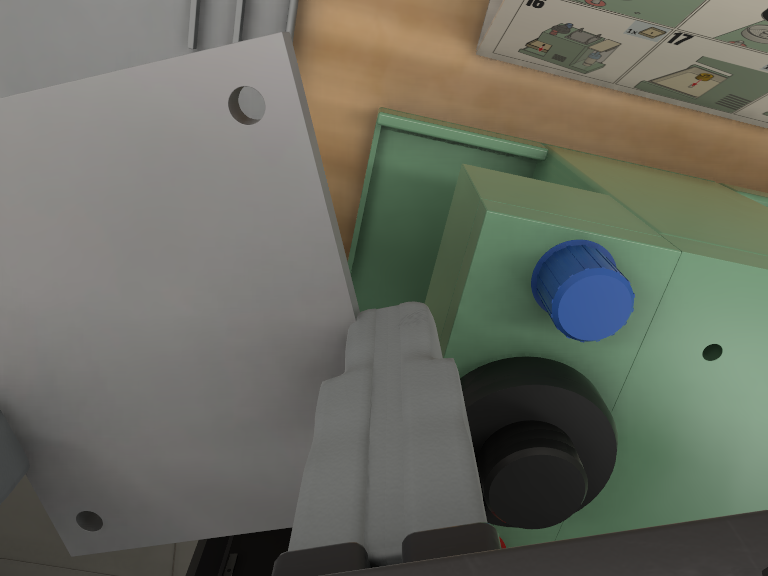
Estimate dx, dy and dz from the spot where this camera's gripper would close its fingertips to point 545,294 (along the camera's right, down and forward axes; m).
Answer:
(0.050, -0.015, 0.048)

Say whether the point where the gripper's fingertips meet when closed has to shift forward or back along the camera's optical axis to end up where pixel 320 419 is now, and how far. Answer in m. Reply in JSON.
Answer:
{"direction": "back", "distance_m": 0.044}

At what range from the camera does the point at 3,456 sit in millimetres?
154

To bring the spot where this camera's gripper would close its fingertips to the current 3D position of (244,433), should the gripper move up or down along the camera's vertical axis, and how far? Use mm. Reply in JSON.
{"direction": "down", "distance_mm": 21}

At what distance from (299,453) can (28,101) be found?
0.337 ft

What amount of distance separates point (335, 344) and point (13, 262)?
0.077 m

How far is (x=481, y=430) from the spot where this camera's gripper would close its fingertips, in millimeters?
80

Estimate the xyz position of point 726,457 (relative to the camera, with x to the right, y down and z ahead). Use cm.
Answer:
(13.8, 6.8, 24.2)

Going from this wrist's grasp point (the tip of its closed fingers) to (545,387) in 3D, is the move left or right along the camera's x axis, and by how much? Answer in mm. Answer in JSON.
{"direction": "right", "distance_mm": 52}

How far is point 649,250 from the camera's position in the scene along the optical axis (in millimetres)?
207

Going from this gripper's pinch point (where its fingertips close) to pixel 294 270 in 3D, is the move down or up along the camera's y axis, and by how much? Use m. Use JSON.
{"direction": "up", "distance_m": 0.021}

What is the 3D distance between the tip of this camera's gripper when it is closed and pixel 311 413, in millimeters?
27

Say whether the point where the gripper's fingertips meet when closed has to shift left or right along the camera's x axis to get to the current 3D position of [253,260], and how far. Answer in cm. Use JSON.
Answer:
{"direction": "left", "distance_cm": 3.4}

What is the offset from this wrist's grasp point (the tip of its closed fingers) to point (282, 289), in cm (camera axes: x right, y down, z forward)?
(-2.8, -1.6, -1.3)

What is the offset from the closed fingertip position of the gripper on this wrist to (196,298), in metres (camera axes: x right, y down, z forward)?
(-0.048, -0.014, -0.011)

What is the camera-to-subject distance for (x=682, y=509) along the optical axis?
0.831ft

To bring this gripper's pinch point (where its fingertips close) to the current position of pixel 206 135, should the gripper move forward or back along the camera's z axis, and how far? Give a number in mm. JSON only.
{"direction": "back", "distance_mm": 27}

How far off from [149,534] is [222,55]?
13.3cm

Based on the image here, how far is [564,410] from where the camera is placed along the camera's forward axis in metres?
0.213

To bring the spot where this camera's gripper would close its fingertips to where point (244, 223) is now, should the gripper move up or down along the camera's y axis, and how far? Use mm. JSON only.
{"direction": "up", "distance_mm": 31}
